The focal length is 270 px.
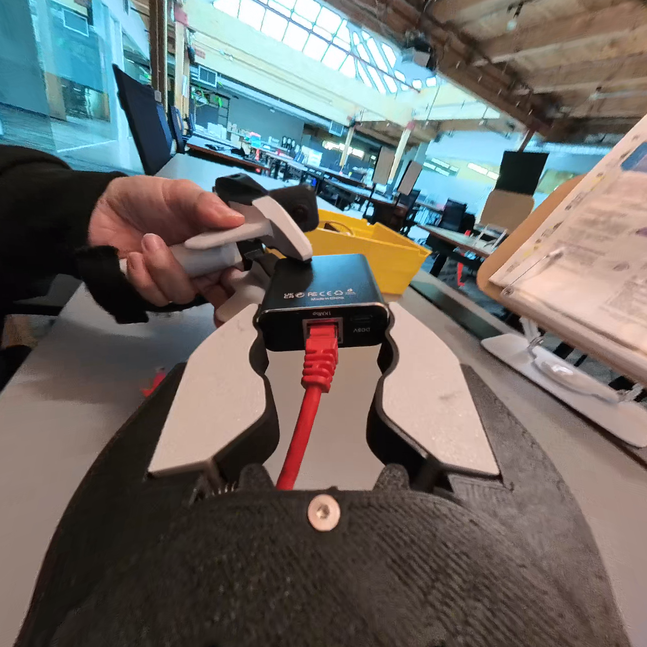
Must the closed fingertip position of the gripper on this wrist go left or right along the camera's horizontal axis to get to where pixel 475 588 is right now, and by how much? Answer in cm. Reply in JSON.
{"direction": "right", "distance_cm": 2.3}

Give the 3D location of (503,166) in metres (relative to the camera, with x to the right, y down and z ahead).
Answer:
(1.146, -0.998, 1.727)

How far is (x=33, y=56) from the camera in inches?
136.04

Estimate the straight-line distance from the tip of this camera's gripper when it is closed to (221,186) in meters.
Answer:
0.120

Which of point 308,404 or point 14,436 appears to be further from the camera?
point 14,436

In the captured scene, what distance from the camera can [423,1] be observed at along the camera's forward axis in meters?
4.106

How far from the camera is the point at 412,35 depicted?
4.261 metres

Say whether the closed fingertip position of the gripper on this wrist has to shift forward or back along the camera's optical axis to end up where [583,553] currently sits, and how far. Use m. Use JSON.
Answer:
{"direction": "back", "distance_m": 0.096}

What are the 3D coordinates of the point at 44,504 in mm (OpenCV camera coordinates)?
(-144, 94, 140)

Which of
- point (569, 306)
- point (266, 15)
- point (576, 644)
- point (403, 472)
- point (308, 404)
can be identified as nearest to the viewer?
point (576, 644)

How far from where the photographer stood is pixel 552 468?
2.40 inches

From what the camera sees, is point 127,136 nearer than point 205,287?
No

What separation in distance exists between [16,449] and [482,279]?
0.551 metres

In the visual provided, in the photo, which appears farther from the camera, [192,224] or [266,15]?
[266,15]

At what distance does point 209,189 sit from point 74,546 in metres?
0.994

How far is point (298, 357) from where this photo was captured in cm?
30.2

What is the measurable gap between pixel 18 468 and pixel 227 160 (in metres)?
3.042

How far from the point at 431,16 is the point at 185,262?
6.214 meters

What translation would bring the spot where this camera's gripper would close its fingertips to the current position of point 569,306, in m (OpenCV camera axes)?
(0.320, -0.014, 0.209)

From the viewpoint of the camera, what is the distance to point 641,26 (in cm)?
306.1

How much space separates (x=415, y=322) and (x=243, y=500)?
8.7 centimetres

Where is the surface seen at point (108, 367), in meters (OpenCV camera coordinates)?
(-0.176, 0.036, 0.222)

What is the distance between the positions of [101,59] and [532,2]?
6335 mm

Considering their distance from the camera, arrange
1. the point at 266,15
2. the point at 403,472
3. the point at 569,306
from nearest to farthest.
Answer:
1. the point at 403,472
2. the point at 569,306
3. the point at 266,15

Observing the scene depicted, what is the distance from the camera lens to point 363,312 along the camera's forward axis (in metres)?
0.110

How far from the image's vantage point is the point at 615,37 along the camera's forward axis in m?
3.652

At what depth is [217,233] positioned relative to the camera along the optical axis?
0.150 meters
